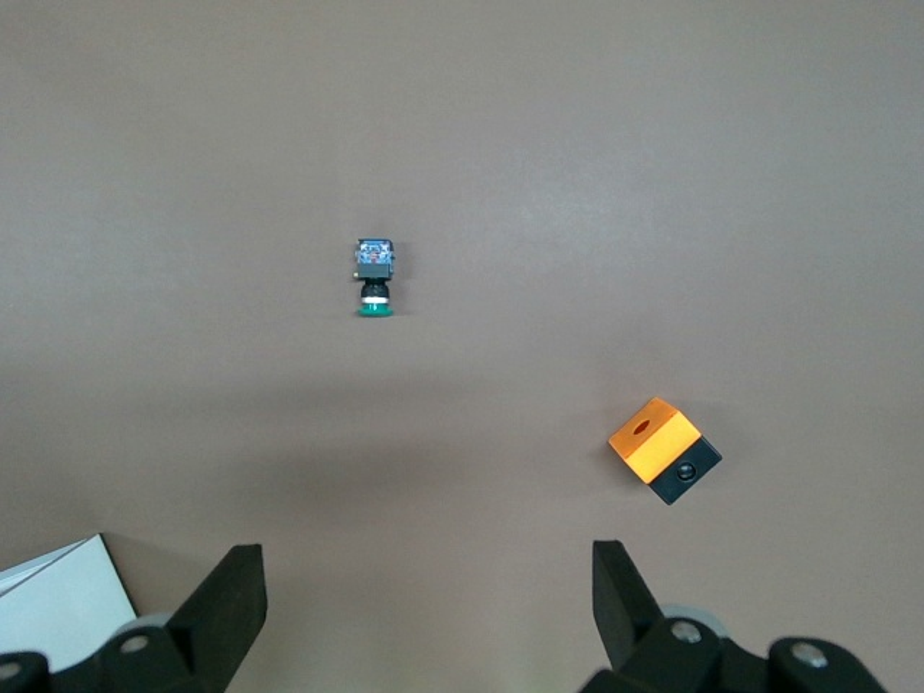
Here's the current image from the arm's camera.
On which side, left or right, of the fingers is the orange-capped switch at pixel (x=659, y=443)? Right, judging by the image.
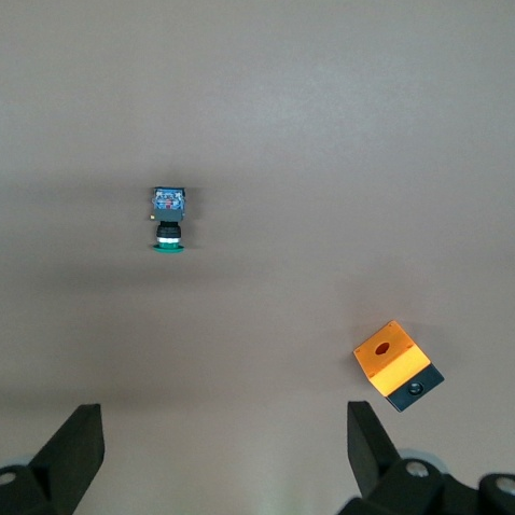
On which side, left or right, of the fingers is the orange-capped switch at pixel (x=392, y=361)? Right, judging by the image.
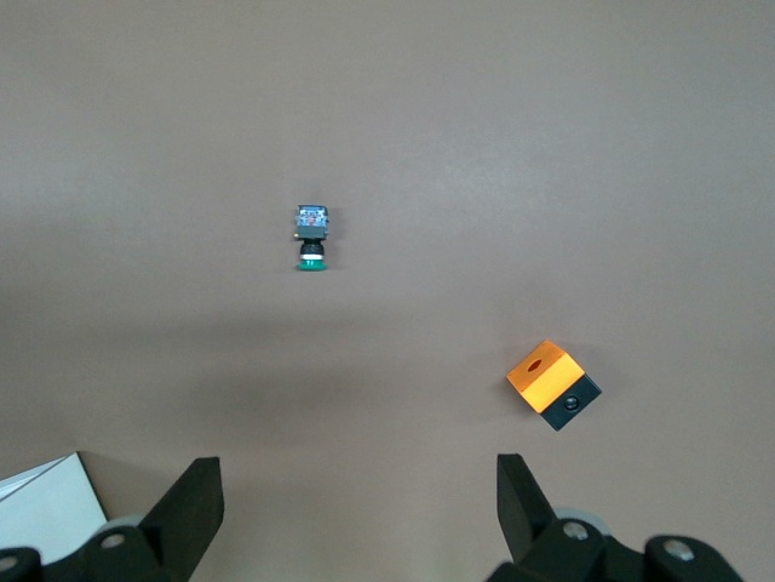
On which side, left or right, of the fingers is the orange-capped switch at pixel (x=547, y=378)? Right, judging by the image.
